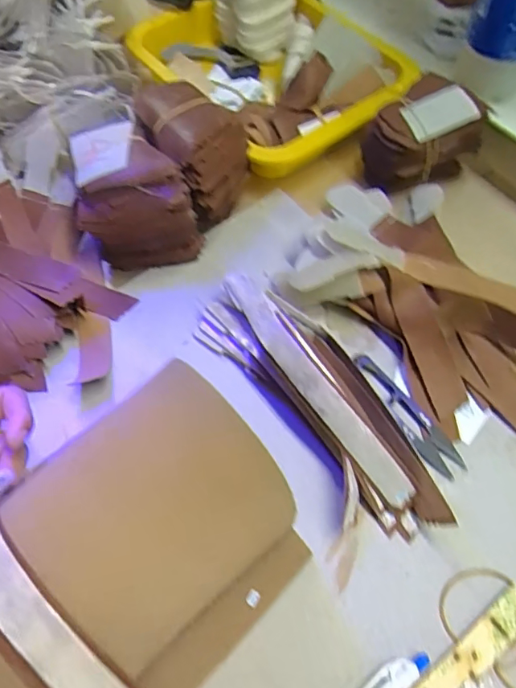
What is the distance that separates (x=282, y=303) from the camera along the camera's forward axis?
36.0 centimetres

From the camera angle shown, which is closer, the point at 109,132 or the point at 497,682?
the point at 497,682

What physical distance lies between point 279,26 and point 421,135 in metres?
0.238

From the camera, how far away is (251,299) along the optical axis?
34.6cm

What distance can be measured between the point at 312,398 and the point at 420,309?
0.115m

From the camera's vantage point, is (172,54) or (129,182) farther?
(172,54)

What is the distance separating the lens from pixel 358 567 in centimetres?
30.1

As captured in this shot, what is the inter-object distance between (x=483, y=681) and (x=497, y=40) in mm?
449

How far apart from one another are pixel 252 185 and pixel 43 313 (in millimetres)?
217

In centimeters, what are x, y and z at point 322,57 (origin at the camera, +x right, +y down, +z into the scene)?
(6.1, -26.9, 46.1)

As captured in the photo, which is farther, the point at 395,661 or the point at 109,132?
the point at 109,132

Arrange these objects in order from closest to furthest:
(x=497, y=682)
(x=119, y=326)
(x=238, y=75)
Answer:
1. (x=497, y=682)
2. (x=119, y=326)
3. (x=238, y=75)

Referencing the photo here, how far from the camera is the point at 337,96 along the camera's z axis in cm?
46.3

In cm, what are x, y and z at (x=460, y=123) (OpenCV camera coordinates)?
(16.2, -17.6, 39.3)

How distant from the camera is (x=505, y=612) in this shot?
0.282 m

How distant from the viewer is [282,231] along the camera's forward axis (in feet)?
1.359

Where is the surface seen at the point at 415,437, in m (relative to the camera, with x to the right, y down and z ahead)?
(0.107, 0.064, 0.334)

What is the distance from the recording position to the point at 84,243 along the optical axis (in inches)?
16.51

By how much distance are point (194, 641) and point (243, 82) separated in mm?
486

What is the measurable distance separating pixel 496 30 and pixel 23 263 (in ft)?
1.348

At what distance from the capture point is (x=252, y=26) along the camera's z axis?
50.8 centimetres

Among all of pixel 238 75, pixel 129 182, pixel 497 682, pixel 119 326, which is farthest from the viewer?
pixel 238 75

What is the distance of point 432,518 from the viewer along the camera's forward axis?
0.961ft
